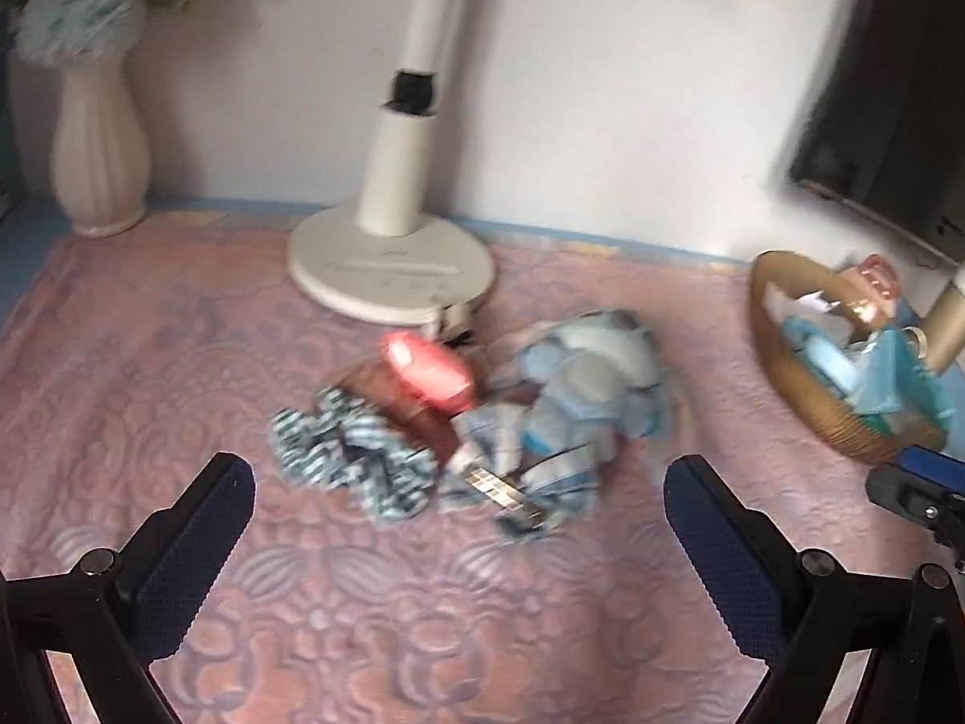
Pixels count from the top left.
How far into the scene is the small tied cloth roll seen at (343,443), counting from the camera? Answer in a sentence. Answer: The small tied cloth roll seen at (343,443) sits 8.7 in from the camera.
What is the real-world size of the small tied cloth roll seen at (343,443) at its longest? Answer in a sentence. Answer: The span of the small tied cloth roll seen at (343,443) along its longest direction is 3.2 in.
